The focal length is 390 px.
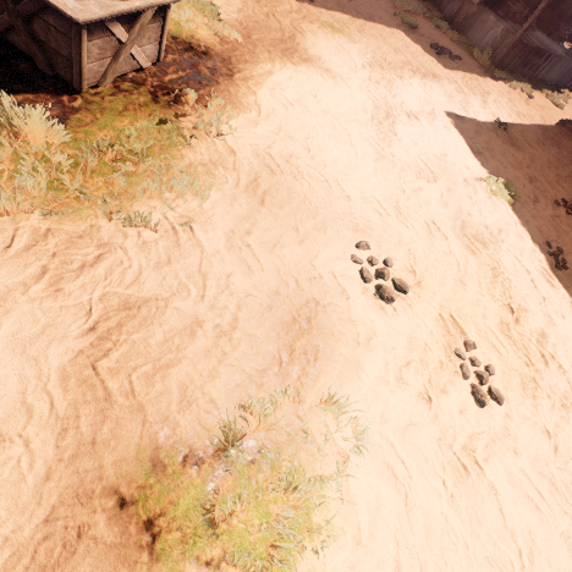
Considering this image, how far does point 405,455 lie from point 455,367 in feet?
3.67

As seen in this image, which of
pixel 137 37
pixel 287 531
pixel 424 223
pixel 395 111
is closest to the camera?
pixel 287 531

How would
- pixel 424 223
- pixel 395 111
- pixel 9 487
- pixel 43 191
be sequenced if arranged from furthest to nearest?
pixel 395 111 → pixel 424 223 → pixel 43 191 → pixel 9 487

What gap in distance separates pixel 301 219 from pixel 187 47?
3175 mm

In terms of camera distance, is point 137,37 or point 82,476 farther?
point 137,37

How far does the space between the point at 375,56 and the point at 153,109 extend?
5326 millimetres

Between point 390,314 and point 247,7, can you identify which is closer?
point 390,314

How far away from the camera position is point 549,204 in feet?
21.8

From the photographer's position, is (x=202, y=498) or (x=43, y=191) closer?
(x=202, y=498)

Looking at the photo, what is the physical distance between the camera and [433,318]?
4002mm

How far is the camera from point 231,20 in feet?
19.8

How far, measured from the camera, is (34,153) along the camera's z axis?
10.4 ft

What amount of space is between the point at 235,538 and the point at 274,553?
0.25 metres

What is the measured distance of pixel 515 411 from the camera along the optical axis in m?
3.81

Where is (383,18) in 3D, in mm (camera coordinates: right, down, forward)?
(2464, -6760, 9156)

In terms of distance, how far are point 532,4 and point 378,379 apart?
560 inches

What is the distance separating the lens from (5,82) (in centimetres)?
366

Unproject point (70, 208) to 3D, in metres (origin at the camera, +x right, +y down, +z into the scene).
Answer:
(-1.73, -0.64, 3.22)

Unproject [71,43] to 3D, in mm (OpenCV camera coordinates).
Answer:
(-1984, -2262, 3550)

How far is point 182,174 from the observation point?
12.4 ft

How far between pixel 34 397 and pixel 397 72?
793cm

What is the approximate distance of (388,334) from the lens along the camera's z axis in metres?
3.67

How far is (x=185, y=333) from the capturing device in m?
2.96
